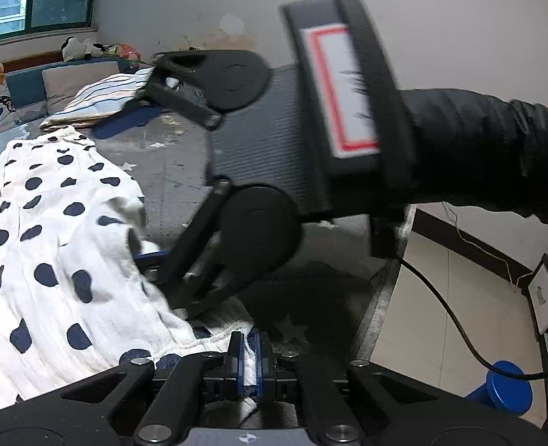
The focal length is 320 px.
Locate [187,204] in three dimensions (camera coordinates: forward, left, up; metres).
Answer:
(0.288, 0.080, 0.018)

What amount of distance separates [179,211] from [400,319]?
115.3 centimetres

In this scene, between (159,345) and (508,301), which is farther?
(508,301)

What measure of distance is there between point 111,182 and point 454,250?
1.873m

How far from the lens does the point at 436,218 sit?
1.670 meters

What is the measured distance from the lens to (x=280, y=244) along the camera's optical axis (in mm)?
146

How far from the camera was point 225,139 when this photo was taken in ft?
0.511

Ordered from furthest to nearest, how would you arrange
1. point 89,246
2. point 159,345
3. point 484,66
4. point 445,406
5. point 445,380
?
point 484,66 > point 445,380 > point 89,246 > point 159,345 > point 445,406

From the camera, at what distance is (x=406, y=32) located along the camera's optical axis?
133.3 cm

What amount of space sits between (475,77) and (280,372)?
1.752 meters

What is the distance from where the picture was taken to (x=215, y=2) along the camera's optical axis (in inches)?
66.58

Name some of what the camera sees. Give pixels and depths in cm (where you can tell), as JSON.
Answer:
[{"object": "striped folded cloth", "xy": [105, 98], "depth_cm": 47.6}, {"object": "spotted white garment", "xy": [32, 241]}, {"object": "grey star-printed bed", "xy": [178, 163], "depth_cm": 36.7}]

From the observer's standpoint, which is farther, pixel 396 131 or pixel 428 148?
pixel 428 148

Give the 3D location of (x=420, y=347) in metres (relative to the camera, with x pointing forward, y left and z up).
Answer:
(1.070, -0.574, -0.455)

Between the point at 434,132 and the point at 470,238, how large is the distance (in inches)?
68.93

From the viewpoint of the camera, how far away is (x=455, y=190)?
0.219 metres

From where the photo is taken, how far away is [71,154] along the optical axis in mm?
324

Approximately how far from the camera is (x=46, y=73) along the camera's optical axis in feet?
4.798
